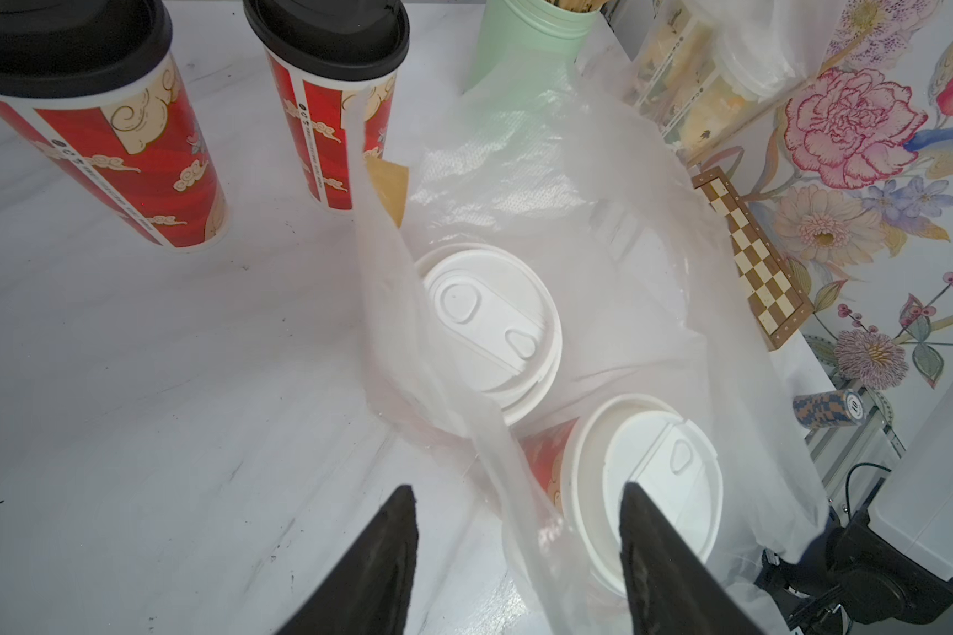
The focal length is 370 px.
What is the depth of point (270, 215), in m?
0.328
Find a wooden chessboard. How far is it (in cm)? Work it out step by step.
Pixel: (781, 307)
Edges: (708, 169), (794, 330)
Size in pixels = √((794 - 708)² + (330 - 169)²) = 183 px
Real size ≈ 24.3 cm
Depth = focal length × real size / size in pixels = 370 × 24.3 / 183 = 49.1 cm
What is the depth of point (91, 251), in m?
0.272
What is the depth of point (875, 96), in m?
0.462
